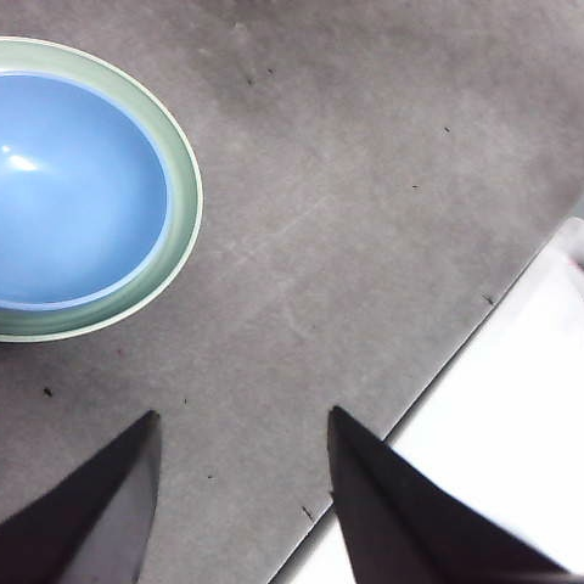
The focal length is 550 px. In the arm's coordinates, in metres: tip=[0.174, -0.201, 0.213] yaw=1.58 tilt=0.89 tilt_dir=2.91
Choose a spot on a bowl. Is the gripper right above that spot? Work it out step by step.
Bowl: pixel (24, 187)
Where the gripper would land: (146, 521)
Gap right in the image ≈ -0.088 m
Gap up in the image ≈ 0.180 m
Image right, in the arm's axes = (cos(yaw), sin(yaw)) = (cos(1.58), sin(1.58)) = (-0.009, 1.000)
Image up, in the arm's axes = (-sin(yaw), cos(yaw)) = (-1.000, -0.009)
Move = gap right × image right + gap up × image up = -0.088 × (-0.009, 1.000) + 0.180 × (-1.000, -0.009) = (-0.179, -0.090) m
New position = tip + move = (0.174, -0.201) + (-0.179, -0.090) = (-0.005, -0.291) m
Length of the move = √((-0.179)² + (-0.090)²) = 0.200 m
Lined up (within 0.02 m)? 0.200 ≥ 0.02, so no
